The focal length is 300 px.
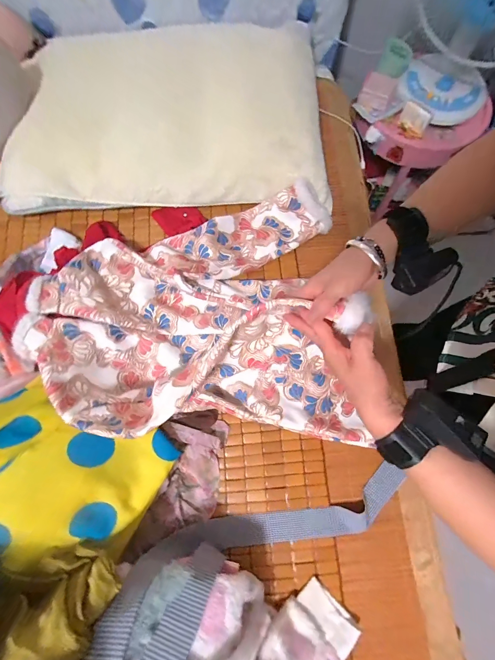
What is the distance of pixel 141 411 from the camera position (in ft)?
1.650

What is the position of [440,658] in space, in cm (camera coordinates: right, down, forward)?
(29.9, 50.9, 47.8)

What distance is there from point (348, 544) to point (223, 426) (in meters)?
0.284

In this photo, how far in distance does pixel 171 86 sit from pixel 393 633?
3.419ft

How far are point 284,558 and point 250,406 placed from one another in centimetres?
25.1

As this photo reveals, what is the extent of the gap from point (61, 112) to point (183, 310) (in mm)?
486

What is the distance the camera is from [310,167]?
2.028ft

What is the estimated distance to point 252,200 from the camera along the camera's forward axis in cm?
65.0

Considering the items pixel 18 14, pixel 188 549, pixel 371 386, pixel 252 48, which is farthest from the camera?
pixel 18 14

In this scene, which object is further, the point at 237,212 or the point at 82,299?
the point at 237,212

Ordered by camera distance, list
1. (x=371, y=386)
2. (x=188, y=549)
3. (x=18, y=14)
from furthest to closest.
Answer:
(x=18, y=14) → (x=188, y=549) → (x=371, y=386)

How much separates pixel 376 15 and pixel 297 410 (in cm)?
115.6

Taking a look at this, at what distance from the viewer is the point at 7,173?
0.612 m

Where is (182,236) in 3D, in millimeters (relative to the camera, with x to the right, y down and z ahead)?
(-138, -198, 634)

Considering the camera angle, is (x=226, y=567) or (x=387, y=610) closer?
(x=226, y=567)

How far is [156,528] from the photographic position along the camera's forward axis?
1.632 feet

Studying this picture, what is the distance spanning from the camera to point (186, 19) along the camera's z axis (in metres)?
0.655

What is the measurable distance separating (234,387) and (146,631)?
331 mm

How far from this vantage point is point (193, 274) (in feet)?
1.896

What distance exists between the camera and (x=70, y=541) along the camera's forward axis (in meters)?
0.407

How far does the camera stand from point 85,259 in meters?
0.567

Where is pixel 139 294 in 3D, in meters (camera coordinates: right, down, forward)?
(-0.216, -0.072, 0.601)

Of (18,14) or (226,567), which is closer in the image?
(226,567)
